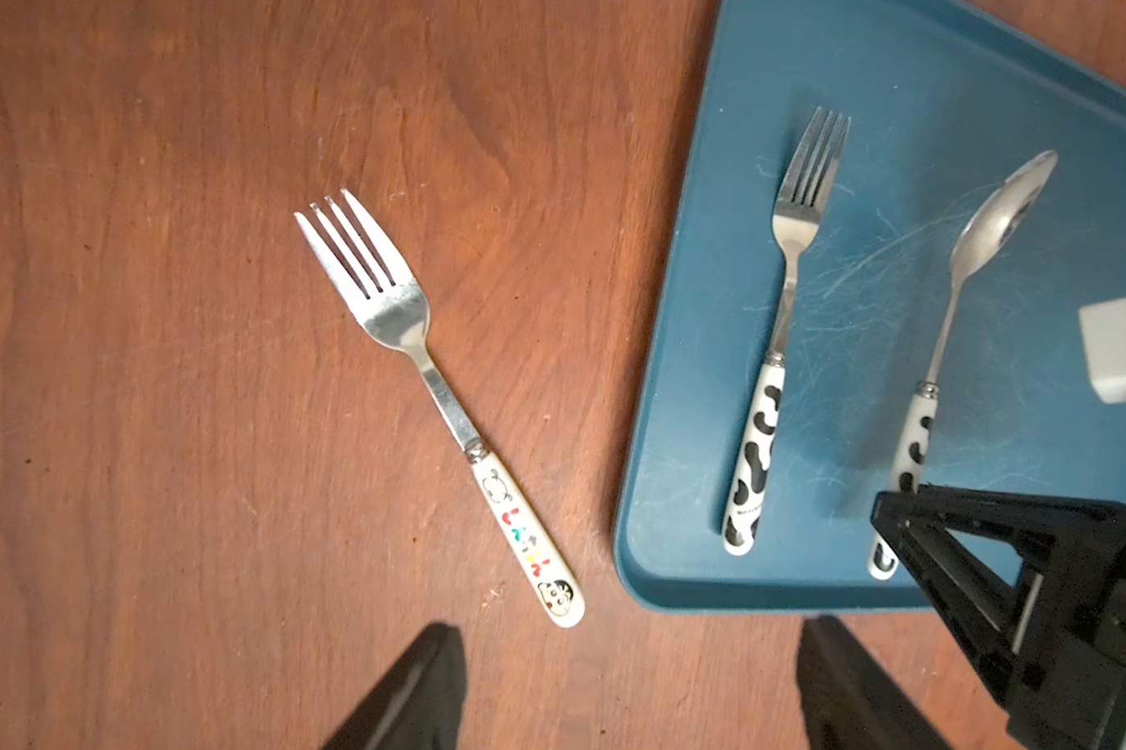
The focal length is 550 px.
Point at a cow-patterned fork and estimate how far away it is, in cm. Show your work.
Position in the image: (814, 166)
Opposite edges: (725, 546), (825, 111)
Size in pixels = sqrt((825 - 725)^2 + (546 - 111)^2) = 446 px
Physical size ≈ 18.1 cm
Distance from the camera = focal length * physical size / size in pixels = 550 * 18.1 / 446 = 22.3 cm
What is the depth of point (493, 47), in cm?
19.0
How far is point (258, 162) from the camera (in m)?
0.172
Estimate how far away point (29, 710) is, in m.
0.177
